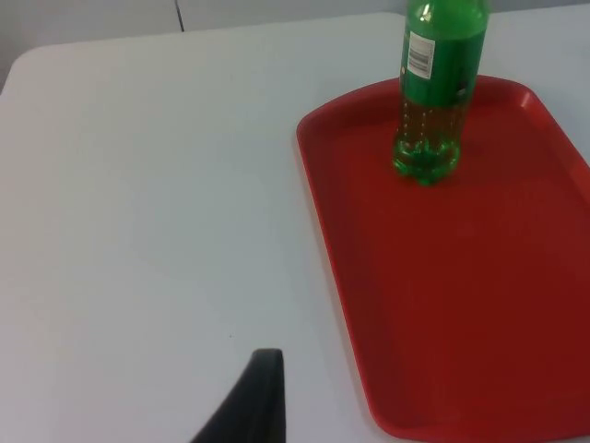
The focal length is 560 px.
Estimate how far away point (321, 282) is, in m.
0.472
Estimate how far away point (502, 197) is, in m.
0.524
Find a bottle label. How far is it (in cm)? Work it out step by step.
Location: (439, 68)
Edge pixels: (402, 64), (476, 70)
Span in pixels = sqrt((476 - 402)**2 + (70 - 64)**2) = 74 px
True span ~ 5.8 cm
Distance from the camera = focal length * true span / span in pixels = 560 * 5.8 / 74 = 43.9 cm
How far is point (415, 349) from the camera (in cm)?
42.9
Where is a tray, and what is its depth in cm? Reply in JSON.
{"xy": [462, 274], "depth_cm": 47.1}
